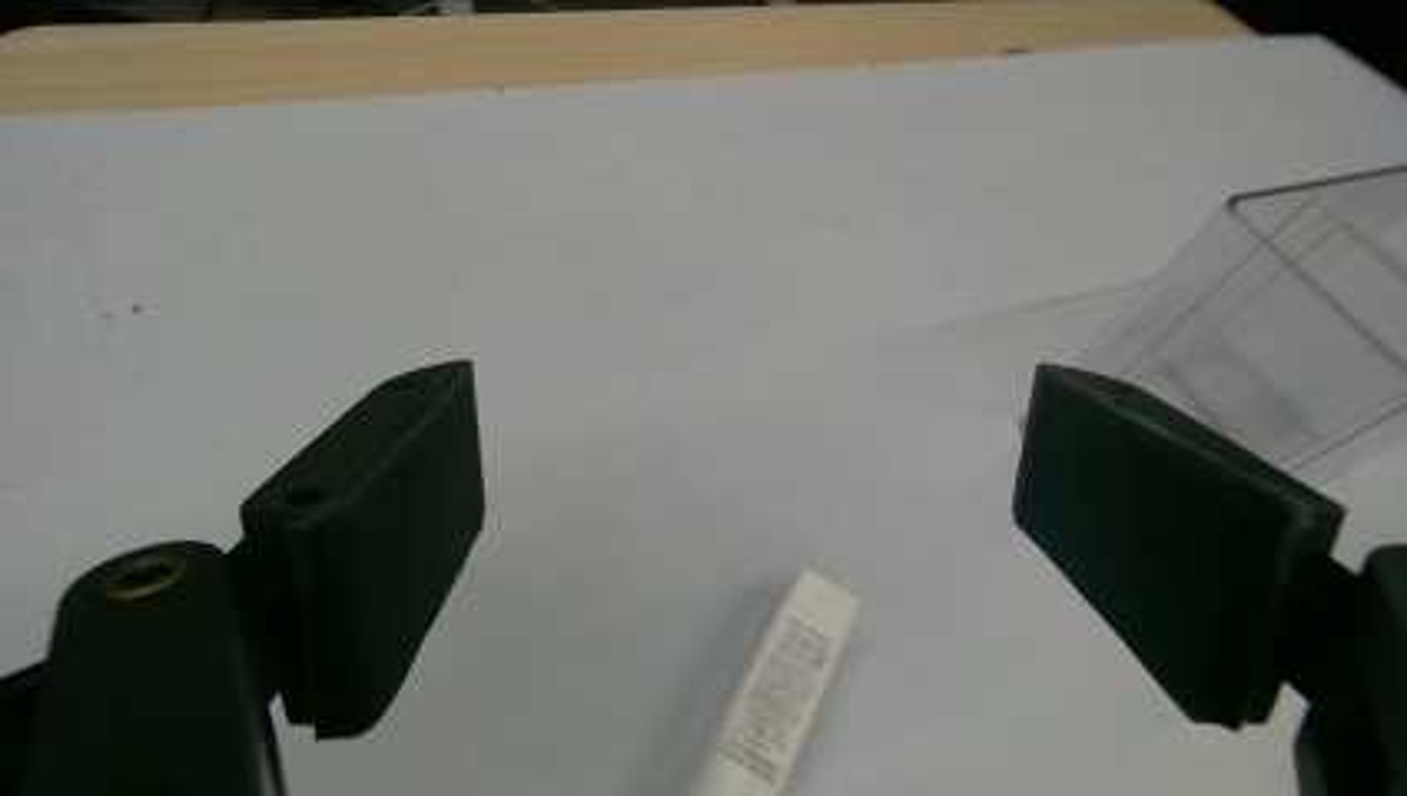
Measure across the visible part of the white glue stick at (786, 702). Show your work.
True span ≈ 1.8 cm
Edge pixels: (743, 681), (812, 715)
Span in pixels = √((812 − 743)² + (715 − 681)²) = 77 px
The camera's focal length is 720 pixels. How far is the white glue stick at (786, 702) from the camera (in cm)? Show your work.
Depth = focal length × true span ÷ span in pixels = 720 × 1.8 ÷ 77 = 16.8 cm
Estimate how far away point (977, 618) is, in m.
0.213
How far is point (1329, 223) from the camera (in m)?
0.216
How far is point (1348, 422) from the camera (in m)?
0.170
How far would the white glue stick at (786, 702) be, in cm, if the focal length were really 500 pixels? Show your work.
Depth = focal length × true span ÷ span in pixels = 500 × 1.8 ÷ 77 = 11.7 cm
